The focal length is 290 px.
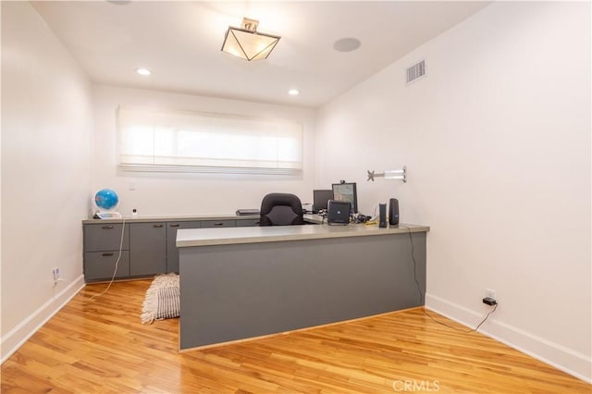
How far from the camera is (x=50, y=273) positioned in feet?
8.55

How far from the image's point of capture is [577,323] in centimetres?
180

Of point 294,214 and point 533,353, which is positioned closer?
point 533,353

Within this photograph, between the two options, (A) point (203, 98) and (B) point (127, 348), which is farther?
(A) point (203, 98)

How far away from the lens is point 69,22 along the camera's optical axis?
2523 mm

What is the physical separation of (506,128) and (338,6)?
1612 mm

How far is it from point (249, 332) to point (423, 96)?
2.72 m

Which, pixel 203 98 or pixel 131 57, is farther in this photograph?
pixel 203 98

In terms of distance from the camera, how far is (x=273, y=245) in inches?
88.9

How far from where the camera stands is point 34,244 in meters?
2.33

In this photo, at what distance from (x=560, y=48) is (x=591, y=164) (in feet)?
2.59

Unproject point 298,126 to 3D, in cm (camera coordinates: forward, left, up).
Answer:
(504, -4, 124)

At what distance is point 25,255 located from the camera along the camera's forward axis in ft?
7.21

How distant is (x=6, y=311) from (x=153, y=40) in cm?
253

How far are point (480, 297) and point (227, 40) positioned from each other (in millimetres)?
2979

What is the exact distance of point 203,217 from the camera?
4.05m

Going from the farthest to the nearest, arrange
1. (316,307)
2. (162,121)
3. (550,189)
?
(162,121) > (316,307) > (550,189)

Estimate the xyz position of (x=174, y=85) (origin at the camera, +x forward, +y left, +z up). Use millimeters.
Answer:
(4020, 1705, 1562)

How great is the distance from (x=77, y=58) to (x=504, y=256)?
4.64m

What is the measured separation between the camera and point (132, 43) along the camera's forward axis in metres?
2.87

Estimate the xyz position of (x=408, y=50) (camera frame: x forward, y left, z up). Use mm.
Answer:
(3016, -1182, 1542)

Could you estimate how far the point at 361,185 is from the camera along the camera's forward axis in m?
3.92

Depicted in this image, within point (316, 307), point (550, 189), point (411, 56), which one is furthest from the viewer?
point (411, 56)
